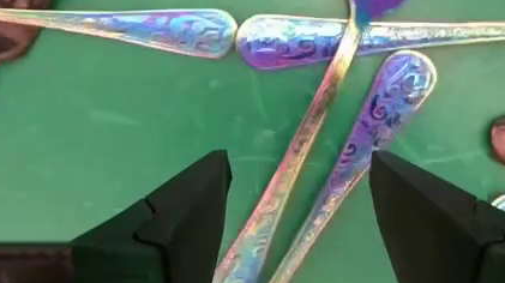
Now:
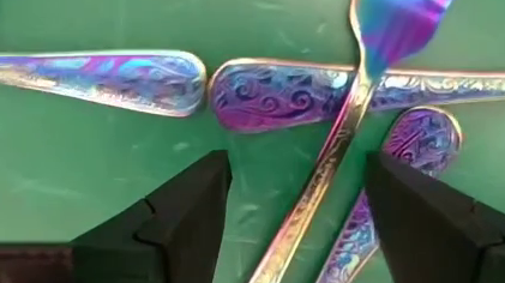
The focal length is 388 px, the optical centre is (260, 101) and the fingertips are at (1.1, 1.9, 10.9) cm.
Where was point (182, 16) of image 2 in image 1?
out of view
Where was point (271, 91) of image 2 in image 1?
[284, 39]
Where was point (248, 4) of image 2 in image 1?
out of view
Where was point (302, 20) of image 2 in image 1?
out of view
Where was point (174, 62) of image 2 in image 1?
[211, 17]
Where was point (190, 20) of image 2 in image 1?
out of view
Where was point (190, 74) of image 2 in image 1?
[223, 26]
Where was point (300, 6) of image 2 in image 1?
out of view
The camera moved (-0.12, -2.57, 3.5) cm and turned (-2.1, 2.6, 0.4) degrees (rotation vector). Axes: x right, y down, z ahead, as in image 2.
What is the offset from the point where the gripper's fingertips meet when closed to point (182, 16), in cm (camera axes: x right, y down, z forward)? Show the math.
In image 1: out of view, so can't triangulate
Depth ~ 10.6 cm
Right of the camera = (x - centre x) * depth / focal length = (182 - 260) * 10.6 / 388 = -2.1 cm
Down from the camera = (y - centre y) * depth / focal length = (16 - 101) * 10.6 / 388 = -2.3 cm
Offset = (right, down, depth) - fingertips = (-2.1, -2.3, 10.6) - (1.1, 1.9, 10.9) = (-3.2, -4.2, -0.3) cm
Would the fingertips close on that exact spot? no
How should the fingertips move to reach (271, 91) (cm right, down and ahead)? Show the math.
In image 1: (284, 39)
Lens distortion: small
With the camera's turn undone = (284, 39) rotated by (2.1, -2.6, -0.4) degrees = (266, 24)
Shift in y = 24 - 91 = -67 px
Pixels from centre = 24 - 101 = -77 px
Depth = (focal length * move down - pixels from centre * move ahead) / shift = (388 * (-2.57) - (-77) * 3.5) / (-67) = (-997.16 - (-269.5)) / (-67) = -727.66 / (-67) = 10.9 cm
Right of the camera = (x - centre x) * depth / focal length = (271 - 260) * 10.9 / 388 = 0.3 cm
Down from the camera = (y - centre y) * depth / focal length = (91 - 101) * 10.9 / 388 = -0.3 cm
Offset = (right, down, depth) - fingertips = (0.3, -0.3, 10.9) - (1.1, 1.9, 10.9) = (-0.8, -2.2, 0.0) cm
Would the fingertips close on that exact spot? no
